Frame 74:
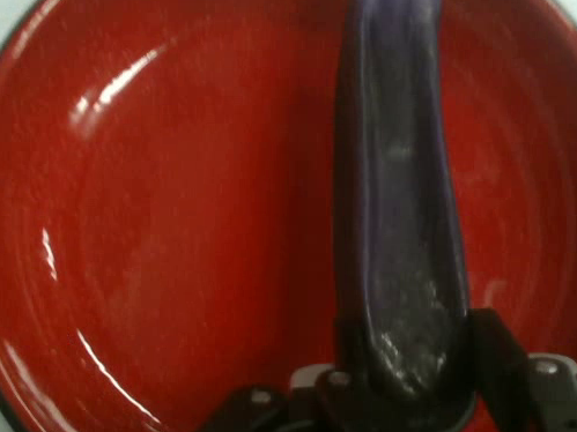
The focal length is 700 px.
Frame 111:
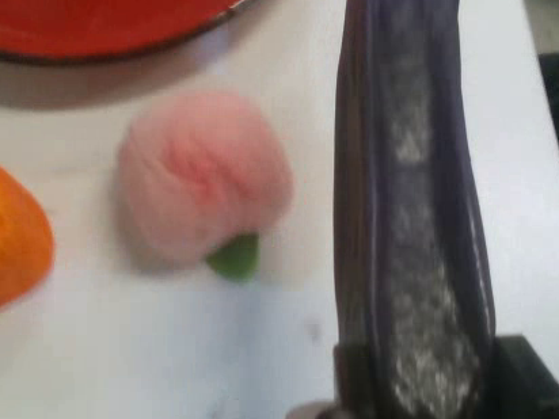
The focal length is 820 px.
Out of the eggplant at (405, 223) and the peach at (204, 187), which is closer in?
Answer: The eggplant.
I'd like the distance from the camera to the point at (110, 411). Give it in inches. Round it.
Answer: 13 inches.
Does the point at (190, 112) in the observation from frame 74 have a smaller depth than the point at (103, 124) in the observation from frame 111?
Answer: Yep.
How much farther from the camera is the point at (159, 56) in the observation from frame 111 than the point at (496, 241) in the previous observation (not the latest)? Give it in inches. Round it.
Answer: 4 inches.
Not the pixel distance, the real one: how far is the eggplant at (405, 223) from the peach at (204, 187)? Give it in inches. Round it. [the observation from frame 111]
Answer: 5 inches.
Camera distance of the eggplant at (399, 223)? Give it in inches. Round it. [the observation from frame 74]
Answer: 7 inches.
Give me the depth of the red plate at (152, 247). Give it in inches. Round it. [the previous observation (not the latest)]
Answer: 11 inches.
